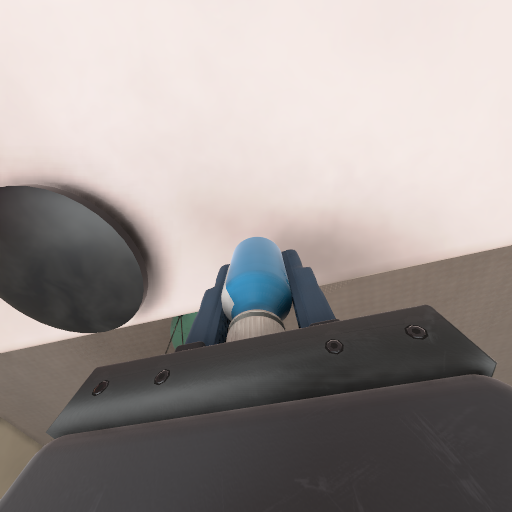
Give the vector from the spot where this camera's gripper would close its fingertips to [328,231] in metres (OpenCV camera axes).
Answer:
(0.074, -0.036, 0.065)

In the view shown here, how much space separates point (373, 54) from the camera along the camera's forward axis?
0.156 metres

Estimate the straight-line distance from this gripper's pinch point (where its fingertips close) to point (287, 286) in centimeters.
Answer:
5.5

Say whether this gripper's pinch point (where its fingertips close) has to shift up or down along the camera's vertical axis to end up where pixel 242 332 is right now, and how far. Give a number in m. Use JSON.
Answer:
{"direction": "down", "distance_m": 0.018}

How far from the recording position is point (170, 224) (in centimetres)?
21.6

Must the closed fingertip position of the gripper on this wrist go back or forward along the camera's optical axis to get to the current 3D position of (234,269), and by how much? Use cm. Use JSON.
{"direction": "back", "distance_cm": 4.6}

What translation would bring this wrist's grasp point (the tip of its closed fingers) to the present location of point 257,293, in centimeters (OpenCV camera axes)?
(-0.2, 0.7, -6.2)

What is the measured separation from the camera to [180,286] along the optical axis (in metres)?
0.250

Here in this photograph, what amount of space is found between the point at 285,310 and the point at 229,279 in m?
0.031

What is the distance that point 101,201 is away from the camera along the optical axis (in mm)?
206

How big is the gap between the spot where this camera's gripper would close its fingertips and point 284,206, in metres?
0.085

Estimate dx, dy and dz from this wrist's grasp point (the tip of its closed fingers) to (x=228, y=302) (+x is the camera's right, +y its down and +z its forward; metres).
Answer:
(-0.016, 0.012, -0.057)

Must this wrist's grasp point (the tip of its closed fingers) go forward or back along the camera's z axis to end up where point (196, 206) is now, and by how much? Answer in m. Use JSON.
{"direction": "forward", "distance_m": 0.055}

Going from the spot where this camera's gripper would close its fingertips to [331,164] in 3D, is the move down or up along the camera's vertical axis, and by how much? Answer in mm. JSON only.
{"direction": "up", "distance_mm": 94}

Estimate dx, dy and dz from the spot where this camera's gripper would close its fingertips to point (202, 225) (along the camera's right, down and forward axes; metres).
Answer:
(-0.060, -0.042, 0.063)

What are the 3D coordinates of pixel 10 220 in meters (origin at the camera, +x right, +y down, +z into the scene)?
(-0.219, -0.032, 0.182)

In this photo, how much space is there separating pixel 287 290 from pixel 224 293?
0.030m

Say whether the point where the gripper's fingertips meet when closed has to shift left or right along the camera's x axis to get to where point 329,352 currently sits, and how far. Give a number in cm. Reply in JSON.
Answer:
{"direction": "right", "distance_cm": 1.6}

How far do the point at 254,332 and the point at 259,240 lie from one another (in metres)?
0.072

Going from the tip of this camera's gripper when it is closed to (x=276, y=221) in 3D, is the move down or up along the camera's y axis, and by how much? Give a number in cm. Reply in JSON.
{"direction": "up", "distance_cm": 4.6}
